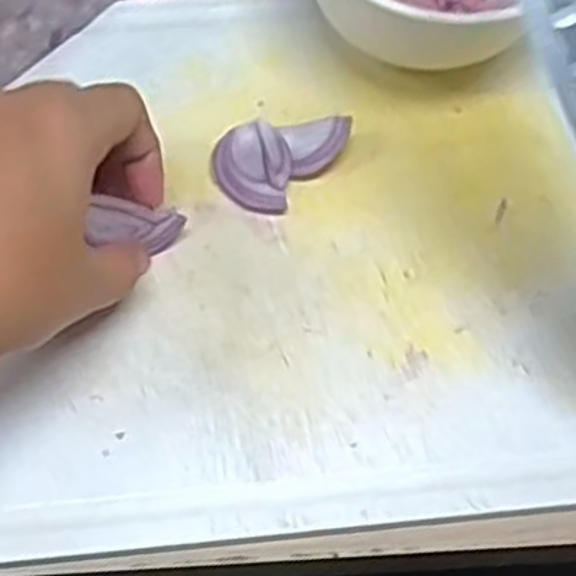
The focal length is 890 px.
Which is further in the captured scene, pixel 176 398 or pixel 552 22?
pixel 176 398

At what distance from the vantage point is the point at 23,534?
29.2 centimetres

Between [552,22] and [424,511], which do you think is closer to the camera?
[552,22]

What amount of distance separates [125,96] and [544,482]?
0.20 m

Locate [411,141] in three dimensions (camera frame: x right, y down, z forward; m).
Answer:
(0.050, -0.059, 0.393)

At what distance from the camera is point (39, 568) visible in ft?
0.95

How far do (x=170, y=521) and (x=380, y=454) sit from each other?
7.9 centimetres

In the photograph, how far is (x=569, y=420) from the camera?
335mm

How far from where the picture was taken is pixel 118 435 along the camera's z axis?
1.019ft

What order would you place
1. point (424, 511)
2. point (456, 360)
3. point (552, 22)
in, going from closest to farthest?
point (552, 22) → point (424, 511) → point (456, 360)

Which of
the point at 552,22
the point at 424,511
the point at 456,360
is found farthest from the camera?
the point at 456,360

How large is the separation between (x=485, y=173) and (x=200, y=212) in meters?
0.12

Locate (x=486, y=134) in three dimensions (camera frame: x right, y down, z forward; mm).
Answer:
(80, -62, 395)

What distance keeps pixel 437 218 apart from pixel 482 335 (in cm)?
5.4

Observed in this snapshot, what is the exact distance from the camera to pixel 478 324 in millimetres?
352

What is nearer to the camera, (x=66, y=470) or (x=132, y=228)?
(x=66, y=470)

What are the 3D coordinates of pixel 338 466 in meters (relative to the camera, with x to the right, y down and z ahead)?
(0.018, 0.064, 0.316)

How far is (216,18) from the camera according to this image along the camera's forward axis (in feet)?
1.35

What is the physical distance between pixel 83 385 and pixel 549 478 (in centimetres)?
16.9

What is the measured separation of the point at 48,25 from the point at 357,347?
0.19 meters

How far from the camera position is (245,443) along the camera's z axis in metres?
0.32

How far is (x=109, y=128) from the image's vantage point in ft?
1.00

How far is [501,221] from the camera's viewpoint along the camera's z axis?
0.38m
